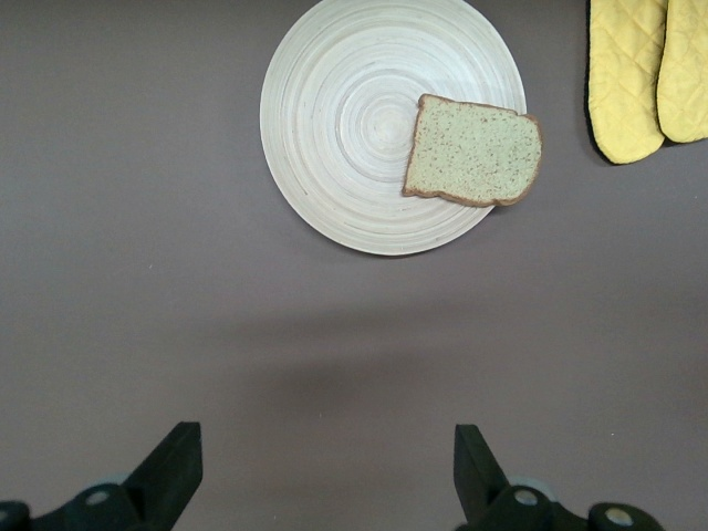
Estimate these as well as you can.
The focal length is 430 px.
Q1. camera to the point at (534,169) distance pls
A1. ~46.4 cm

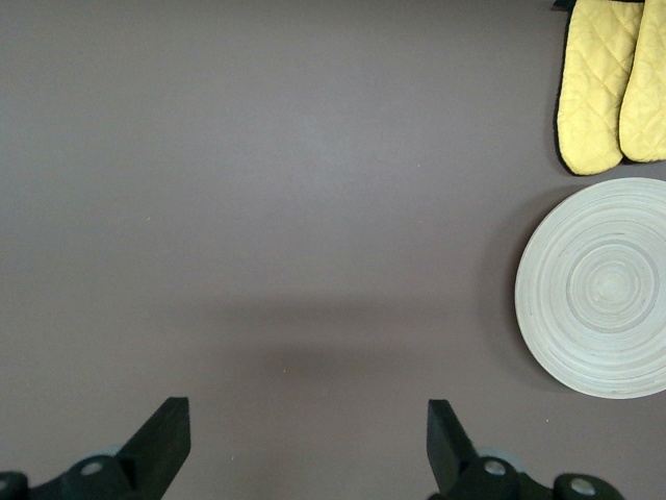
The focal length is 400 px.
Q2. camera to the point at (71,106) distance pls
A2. ~53.1 cm

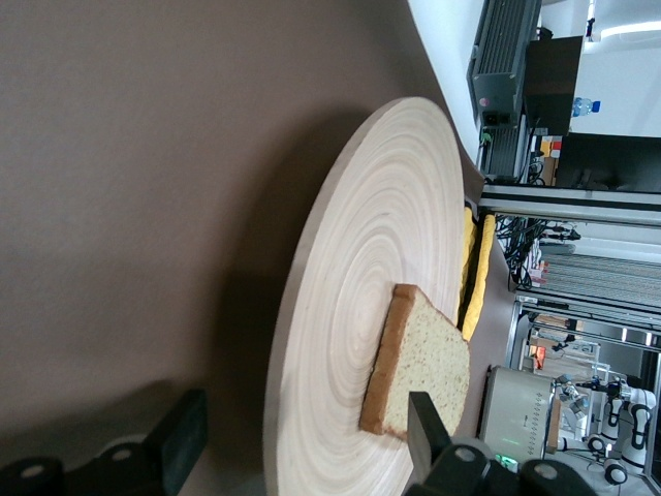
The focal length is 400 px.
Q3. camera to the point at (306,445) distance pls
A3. ~20.8 cm

